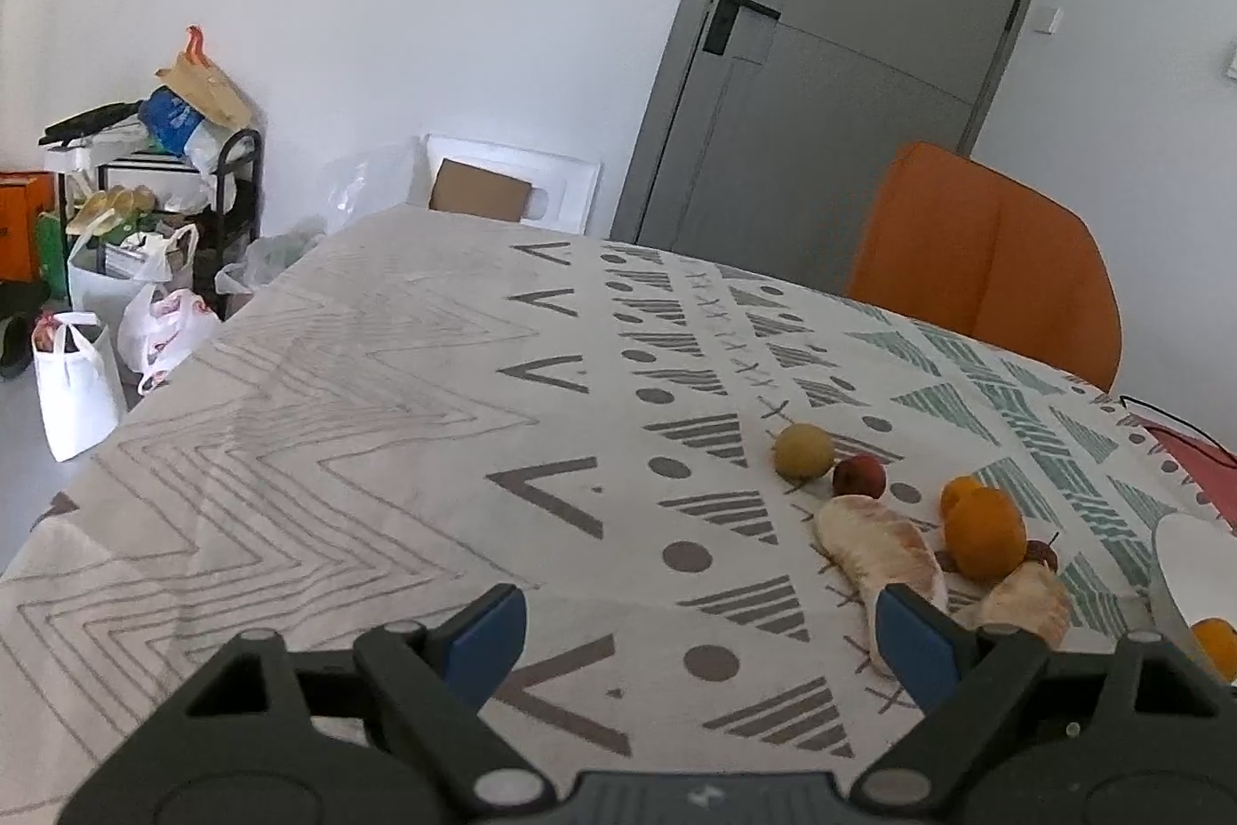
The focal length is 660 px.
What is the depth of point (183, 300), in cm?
103.7
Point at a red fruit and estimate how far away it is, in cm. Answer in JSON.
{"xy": [856, 475], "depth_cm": 29.5}
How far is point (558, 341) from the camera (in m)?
0.337
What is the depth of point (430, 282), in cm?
35.5
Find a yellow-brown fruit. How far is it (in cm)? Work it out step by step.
Position in the image: (802, 447)
Opposite edges: (774, 452), (833, 452)
Apparent span = 833 − 774 = 59 px
Real span ≈ 2.7 cm
Distance = focal length × real span ÷ apparent span = 660 × 2.7 ÷ 59 = 30.2 cm
